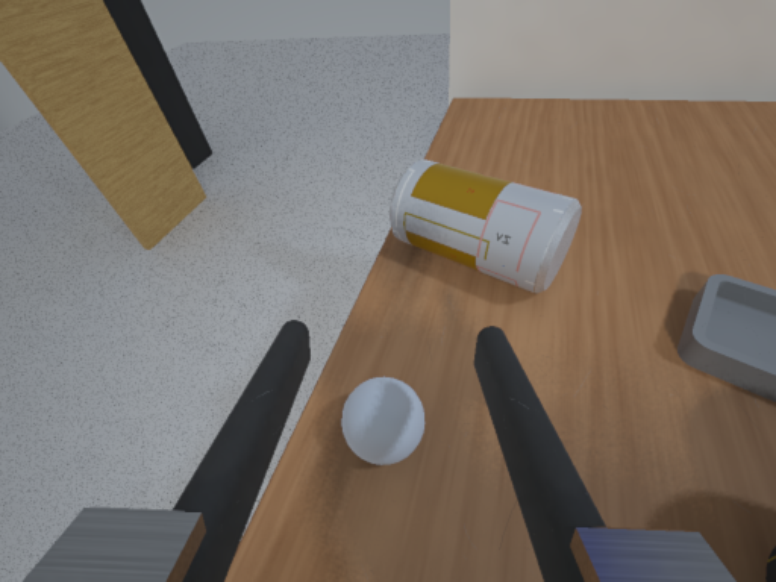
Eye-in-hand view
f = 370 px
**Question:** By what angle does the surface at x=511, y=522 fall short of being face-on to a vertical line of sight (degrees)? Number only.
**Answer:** 0

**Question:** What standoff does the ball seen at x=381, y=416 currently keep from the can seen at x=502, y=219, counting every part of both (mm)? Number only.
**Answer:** 102

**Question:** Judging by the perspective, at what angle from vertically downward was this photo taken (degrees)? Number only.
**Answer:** 43

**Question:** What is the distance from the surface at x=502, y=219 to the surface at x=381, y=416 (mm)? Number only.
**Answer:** 142

